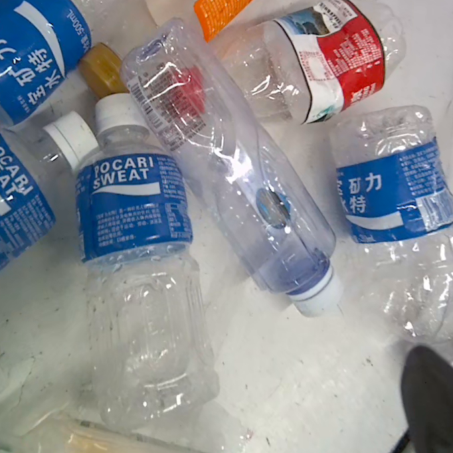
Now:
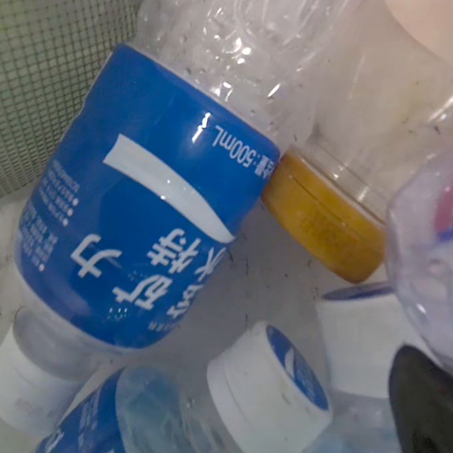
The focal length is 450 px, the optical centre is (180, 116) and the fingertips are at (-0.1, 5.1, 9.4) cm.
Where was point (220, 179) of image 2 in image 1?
[68, 37]
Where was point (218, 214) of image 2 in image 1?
[63, 56]
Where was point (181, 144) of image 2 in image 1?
[54, 15]
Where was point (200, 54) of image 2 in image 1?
out of view
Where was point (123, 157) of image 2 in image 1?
[25, 10]
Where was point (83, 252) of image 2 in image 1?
out of view
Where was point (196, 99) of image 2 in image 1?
out of view
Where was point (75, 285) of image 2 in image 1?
out of view
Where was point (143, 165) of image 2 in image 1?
[35, 16]
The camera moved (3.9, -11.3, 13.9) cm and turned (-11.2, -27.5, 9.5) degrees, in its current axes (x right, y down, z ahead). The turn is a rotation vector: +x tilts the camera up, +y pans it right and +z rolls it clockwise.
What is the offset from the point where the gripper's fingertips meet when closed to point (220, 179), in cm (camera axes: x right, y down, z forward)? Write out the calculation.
In image 1: (68, 37)
Lens distortion: small, but non-square pixels can throw off triangulation
Estimated depth ≈ 12.1 cm
Right of the camera = (x − centre x) × depth / focal length = (220 − 180) × 12.1 / 450 = 1.1 cm
Down from the camera = (y − centre y) × depth / focal length = (179 − 116) × 12.1 / 450 = 1.7 cm
From the fingertips = (right, down, depth) − fingertips = (1.1, 1.7, 12.1) − (-0.1, 5.1, 9.4) = (1.2, -3.4, 2.7) cm
Is that point where the fingertips would close? no
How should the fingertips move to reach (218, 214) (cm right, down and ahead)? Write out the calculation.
In image 1: (63, 56)
Lens distortion: small
Without the rotation = (63, 56) rotated by (11.2, 27.5, -9.5) degrees = (266, -34)
Shift in y = -34 − 214 = -248 px
Pixels from centre = -34 − 116 = -150 px
Depth = (focal length × move down − pixels from centre × move ahead) / shift = (450 × (-11.3) − (-150) × 13.9) / (-248) = (-5085 − (-2085)) / (-248) = -3000 / (-248) = 12.1 cm
Right of the camera = (x − centre x) × depth / focal length = (218 − 180) × 12.1 / 450 = 1.0 cm
Down from the camera = (y − centre y) × depth / focal length = (214 − 116) × 12.1 / 450 = 2.6 cm
From the fingertips = (right, down, depth) − fingertips = (1.0, 2.6, 12.1) − (-0.1, 5.1, 9.4) = (1.1, -2.5, 2.7) cm
Is that point where the fingertips would close? no
